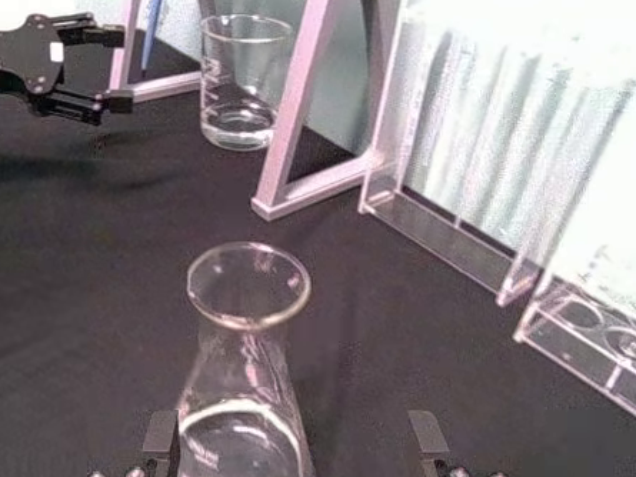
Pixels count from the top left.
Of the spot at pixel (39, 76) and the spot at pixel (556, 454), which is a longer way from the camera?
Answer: The spot at pixel (39, 76).
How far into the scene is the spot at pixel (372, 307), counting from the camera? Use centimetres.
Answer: 41.8 centimeters.
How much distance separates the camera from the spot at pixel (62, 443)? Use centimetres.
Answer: 29.5 centimeters.
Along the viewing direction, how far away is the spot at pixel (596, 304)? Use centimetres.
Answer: 40.9 centimeters.
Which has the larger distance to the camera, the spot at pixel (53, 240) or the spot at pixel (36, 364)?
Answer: The spot at pixel (53, 240).
